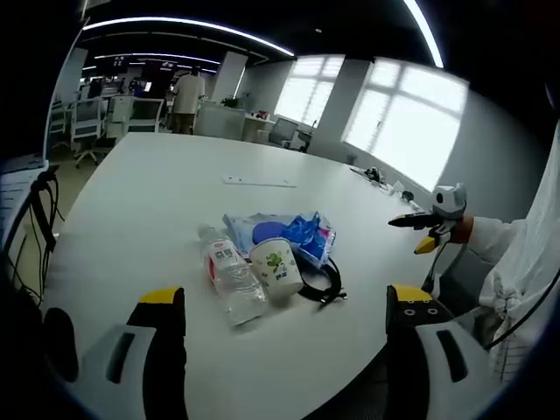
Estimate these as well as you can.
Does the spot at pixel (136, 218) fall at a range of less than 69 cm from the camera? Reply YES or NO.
YES
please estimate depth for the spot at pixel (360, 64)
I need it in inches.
93.3 in
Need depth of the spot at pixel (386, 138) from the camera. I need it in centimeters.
231.1 cm
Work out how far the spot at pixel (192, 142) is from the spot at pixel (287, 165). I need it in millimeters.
510 mm
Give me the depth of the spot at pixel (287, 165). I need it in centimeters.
93.9 cm
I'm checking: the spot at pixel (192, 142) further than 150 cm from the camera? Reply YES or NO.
NO
